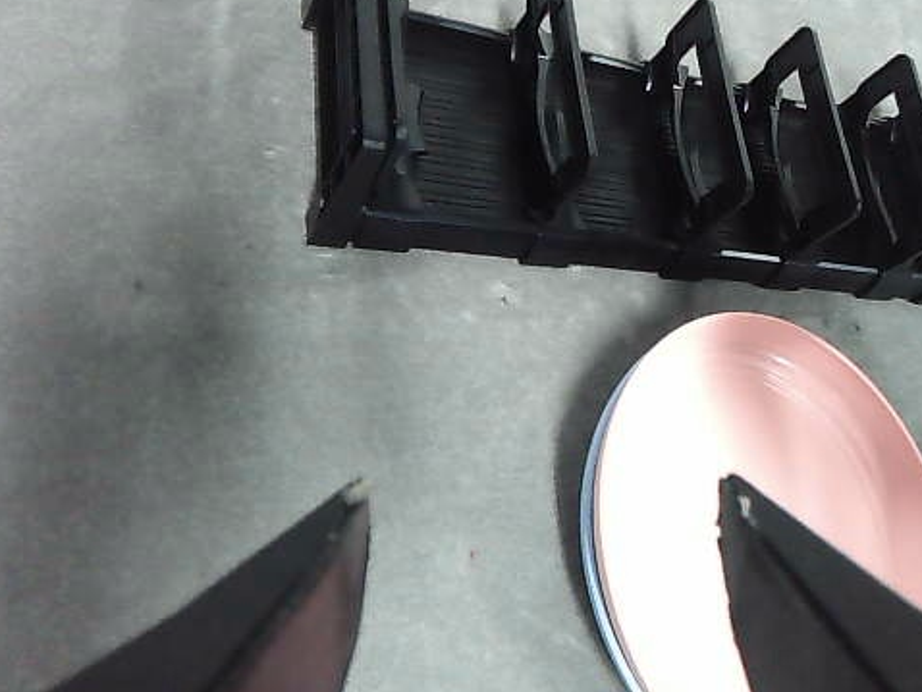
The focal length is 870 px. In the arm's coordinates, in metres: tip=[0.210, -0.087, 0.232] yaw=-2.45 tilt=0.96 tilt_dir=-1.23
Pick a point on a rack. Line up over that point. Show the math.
Rack: at (666, 159)
Going straight down, the gripper lands at: (267, 676)
Gap right in the picture ≈ 0.157 m
Gap up in the picture ≈ 0.246 m
Picture right, in the arm's axes = (cos(yaw), sin(yaw)) = (cos(-2.45), sin(-2.45)) = (-0.770, -0.638)
Picture up, in the arm's axes = (-sin(yaw), cos(yaw)) = (0.638, -0.770)
Move = gap right · picture right + gap up · picture up = 0.157 · (-0.770, -0.638) + 0.246 · (0.638, -0.770) = (0.036, -0.290) m
Target = tip + move = (0.210, -0.087) + (0.036, -0.290) = (0.246, -0.377) m
Length of the move = √(0.036² + (-0.290)²) = 0.292 m
Lined up before the move (within 0.02 m)? 0.292 ≥ 0.02, so no
